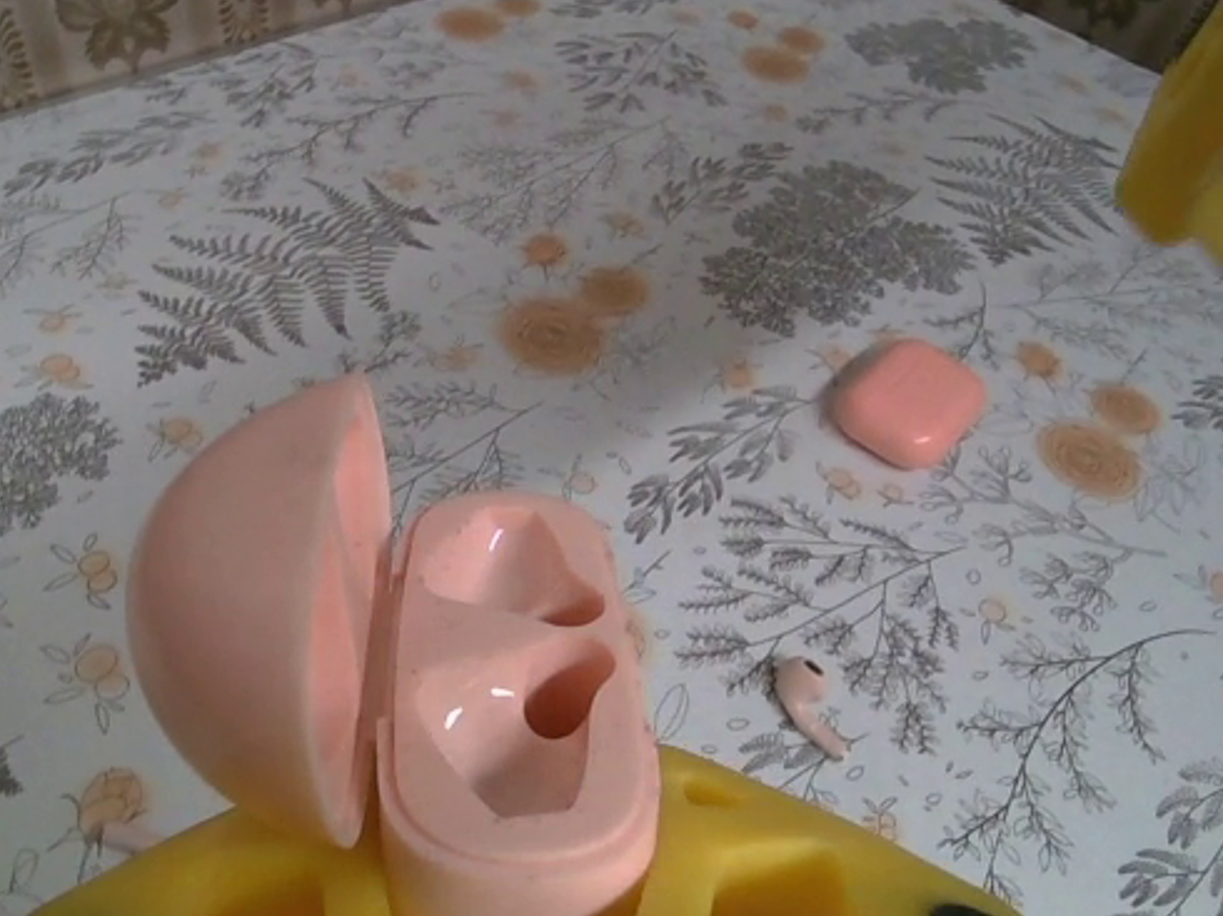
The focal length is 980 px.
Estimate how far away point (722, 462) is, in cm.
36.8
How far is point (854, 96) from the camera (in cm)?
55.7
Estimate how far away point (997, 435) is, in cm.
39.0
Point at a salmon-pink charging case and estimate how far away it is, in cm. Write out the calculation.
Position in the image: (460, 685)
Edge pixels: (198, 455), (638, 879)
Apparent size = √((638 - 198)² + (879 - 455)²) = 611 px
Physical size ≈ 4.4 cm
Depth = focal length × physical size / apparent size = 980 × 4.4 / 611 = 7.1 cm
